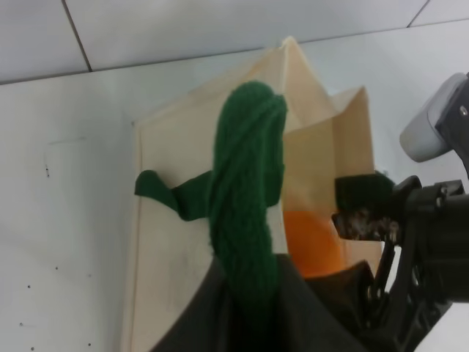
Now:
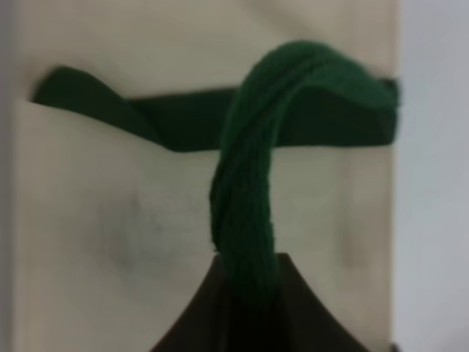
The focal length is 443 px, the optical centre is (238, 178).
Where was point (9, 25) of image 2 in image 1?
[135, 151]
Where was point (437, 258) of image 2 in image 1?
[442, 338]
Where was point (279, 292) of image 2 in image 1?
on the gripper
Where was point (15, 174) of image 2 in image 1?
[127, 247]
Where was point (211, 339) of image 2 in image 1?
on the gripper
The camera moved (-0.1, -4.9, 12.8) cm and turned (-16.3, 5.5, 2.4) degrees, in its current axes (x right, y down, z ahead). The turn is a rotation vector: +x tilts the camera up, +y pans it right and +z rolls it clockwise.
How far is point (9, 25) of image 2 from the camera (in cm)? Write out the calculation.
In image 1: (135, 151)
Lens distortion: small
Corrected for the turn = (135, 151) rotated by (16.3, -5.5, -2.4) degrees = (77, 22)
Disparity in x = 77 − 9 = 68 px
Pixels from centre = 77 − 238 = -161 px
Depth = (focal length × move right − pixels from centre × move ahead) ÷ disparity = (443 × (-0.1) − (-161) × 12.8) ÷ 68 = (-44.3 − (-2060.8)) ÷ 68 = 2016.5 ÷ 68 = 29.7 cm
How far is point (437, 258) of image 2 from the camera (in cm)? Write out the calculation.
In image 1: (442, 338)
Lens distortion: small
Corrected for the turn = (442, 338) rotated by (16.3, -5.5, -2.4) degrees = (386, 195)
Disparity in y = 195 − 258 = -63 px
Pixels from centre = 195 − 178 = 17 px
Depth = (focal length × move down − pixels from centre × move ahead) ÷ disparity = (443 × (-4.9) − 17 × 12.8) ÷ (-63) = (-2170.7 − 217.6) ÷ (-63) = -2388.3 ÷ (-63) = 37.9 cm
